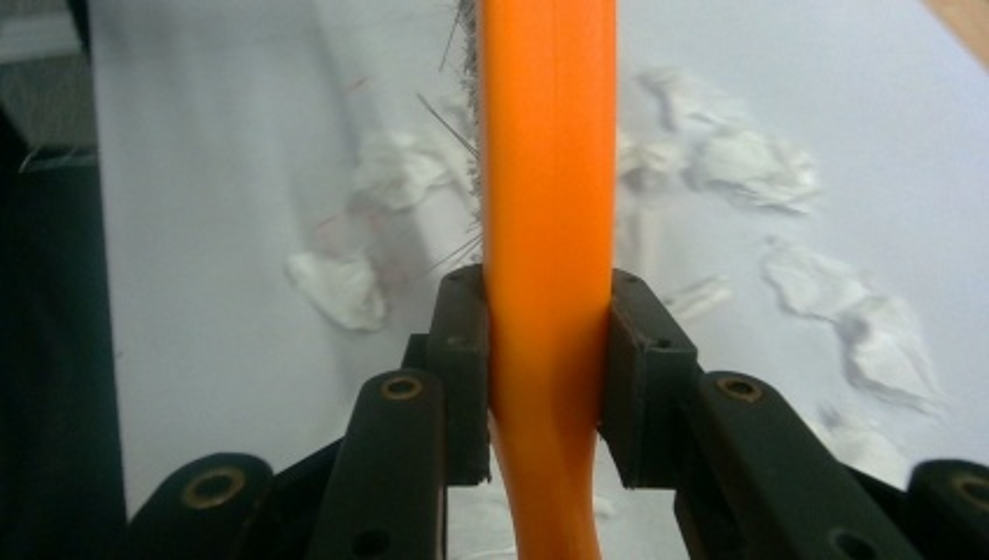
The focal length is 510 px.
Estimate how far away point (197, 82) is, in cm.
24.5
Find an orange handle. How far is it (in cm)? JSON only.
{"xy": [544, 40], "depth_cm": 7.8}
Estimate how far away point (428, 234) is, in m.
0.226
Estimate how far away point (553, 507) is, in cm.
9.6
